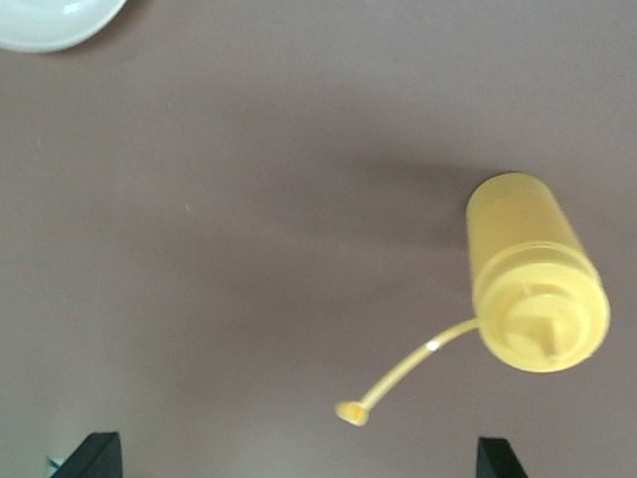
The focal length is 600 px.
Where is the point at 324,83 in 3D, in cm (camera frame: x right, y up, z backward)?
(0.5, 11.1, -42.9)

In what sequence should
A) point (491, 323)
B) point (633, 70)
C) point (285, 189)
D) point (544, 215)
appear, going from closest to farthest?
point (491, 323)
point (544, 215)
point (633, 70)
point (285, 189)

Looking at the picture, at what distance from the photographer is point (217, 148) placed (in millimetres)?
464

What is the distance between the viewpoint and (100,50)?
1.487 ft

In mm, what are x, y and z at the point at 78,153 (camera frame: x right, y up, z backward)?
(-191, 69, -488)

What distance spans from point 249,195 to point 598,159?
0.26m

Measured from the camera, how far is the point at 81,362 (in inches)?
22.32

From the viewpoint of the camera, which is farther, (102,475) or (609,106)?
(609,106)

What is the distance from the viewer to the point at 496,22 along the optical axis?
392 millimetres

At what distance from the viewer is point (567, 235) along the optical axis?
1.036 feet

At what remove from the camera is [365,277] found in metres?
0.48

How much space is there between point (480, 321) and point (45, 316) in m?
0.42

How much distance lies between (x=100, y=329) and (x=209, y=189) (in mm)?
178

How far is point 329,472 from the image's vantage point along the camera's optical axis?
1.833ft

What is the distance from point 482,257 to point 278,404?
0.29m

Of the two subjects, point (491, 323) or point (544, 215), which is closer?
point (491, 323)

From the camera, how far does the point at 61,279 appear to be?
1.762 feet
